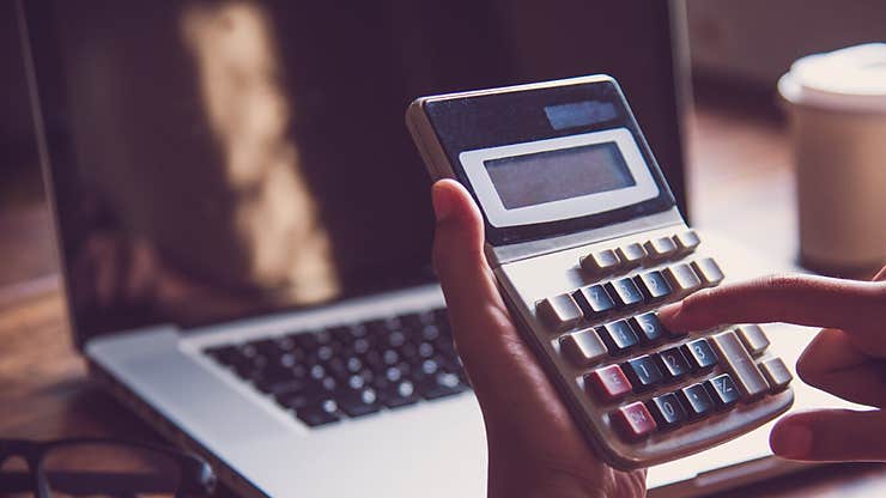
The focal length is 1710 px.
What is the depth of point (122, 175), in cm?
79.2
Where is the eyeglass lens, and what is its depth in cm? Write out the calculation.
Location: (109, 485)
Opposite edges: (41, 480), (177, 490)
Span in the image = √((177 - 41)² + (490 - 480)²) = 136 px
Actual span ≈ 5.9 cm
Distance from the camera = focal length · actual span / span in the image = 1710 · 5.9 / 136 = 74.2 cm
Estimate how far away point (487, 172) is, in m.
0.65
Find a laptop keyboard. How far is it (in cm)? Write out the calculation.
Location: (351, 366)
Opposite edges: (210, 357), (459, 359)
Span in the image = √((459 - 210)² + (359 - 357)²) = 249 px
Actual span ≈ 11.3 cm
Distance from the camera = focal length · actual span / span in the image = 1710 · 11.3 / 249 = 77.6 cm
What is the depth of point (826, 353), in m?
0.67
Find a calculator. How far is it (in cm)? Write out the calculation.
Location: (600, 266)
Opposite edges: (485, 90), (715, 442)
Span in the image = √((715 - 485)² + (442 - 90)²) = 420 px
Actual span ≈ 15.9 cm
Distance from the camera = focal length · actual span / span in the image = 1710 · 15.9 / 420 = 64.7 cm
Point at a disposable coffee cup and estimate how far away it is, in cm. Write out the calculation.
Location: (855, 149)
Opposite edges: (838, 273), (872, 43)
Span in the image = √((872 - 838)² + (273 - 43)²) = 232 px
Actual span ≈ 12.4 cm
Distance from the camera = focal length · actual span / span in the image = 1710 · 12.4 / 232 = 91.4 cm
